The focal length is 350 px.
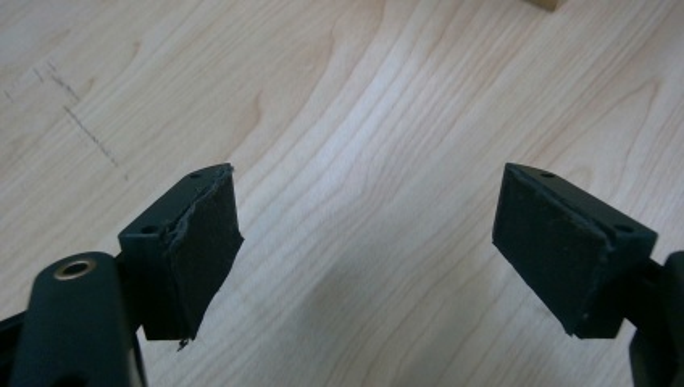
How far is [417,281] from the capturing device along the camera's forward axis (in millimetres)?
120

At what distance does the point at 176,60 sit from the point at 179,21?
0.03 meters

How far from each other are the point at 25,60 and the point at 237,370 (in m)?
0.24

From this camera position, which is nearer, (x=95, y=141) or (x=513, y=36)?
(x=513, y=36)

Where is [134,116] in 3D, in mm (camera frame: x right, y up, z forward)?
(-106, 39, 178)

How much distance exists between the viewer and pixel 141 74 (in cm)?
19.1

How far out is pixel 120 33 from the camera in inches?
8.31

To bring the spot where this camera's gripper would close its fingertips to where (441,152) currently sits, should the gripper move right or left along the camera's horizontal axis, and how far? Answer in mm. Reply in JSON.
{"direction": "right", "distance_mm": 35}

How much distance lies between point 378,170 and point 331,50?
7.2 centimetres

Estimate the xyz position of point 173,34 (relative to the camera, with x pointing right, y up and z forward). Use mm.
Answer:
(-97, 92, 201)

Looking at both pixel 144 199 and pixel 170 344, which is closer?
pixel 170 344

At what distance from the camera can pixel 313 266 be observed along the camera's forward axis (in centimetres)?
12.8

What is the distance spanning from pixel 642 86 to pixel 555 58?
0.108 feet

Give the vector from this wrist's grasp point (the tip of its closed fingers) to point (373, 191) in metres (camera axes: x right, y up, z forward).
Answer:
(0.008, -0.004, 0.029)

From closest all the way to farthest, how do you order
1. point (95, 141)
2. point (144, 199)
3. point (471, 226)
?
point (471, 226) → point (144, 199) → point (95, 141)

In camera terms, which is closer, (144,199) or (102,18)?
(144,199)

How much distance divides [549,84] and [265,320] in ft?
0.47

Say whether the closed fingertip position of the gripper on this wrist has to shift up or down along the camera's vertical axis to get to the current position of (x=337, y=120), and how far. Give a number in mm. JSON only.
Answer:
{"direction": "up", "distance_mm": 28}

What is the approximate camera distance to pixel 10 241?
0.519 ft

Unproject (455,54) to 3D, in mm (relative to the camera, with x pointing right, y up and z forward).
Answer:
(51, 63, 157)

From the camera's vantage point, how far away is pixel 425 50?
162 millimetres

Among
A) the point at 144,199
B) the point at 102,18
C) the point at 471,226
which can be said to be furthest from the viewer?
the point at 102,18

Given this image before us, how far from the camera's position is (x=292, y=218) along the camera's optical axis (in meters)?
0.14

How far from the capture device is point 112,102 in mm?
186

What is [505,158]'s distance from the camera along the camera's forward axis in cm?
13.2

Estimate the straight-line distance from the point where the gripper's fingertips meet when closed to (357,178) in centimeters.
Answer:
3.3
